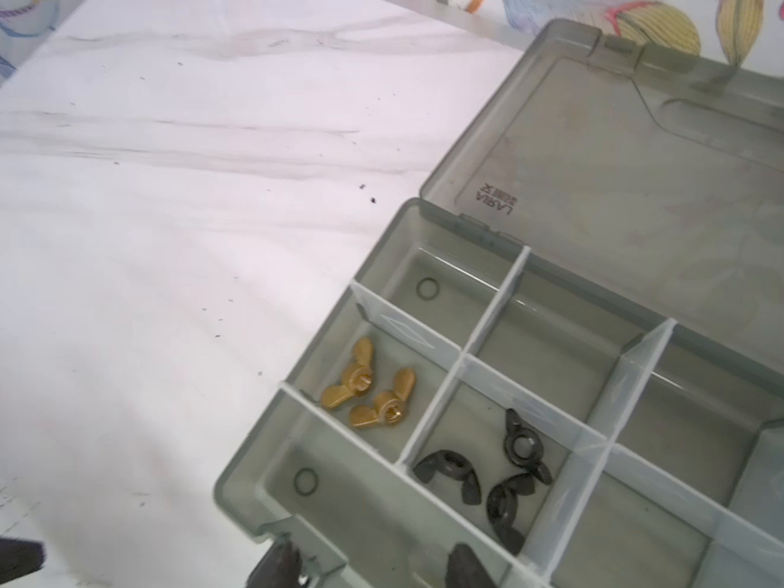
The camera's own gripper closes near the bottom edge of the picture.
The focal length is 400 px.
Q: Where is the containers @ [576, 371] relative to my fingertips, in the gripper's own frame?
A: Right: 0.127 metres, down: 0.035 metres, forward: 0.140 metres.
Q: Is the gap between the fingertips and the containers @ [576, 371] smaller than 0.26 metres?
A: Yep.
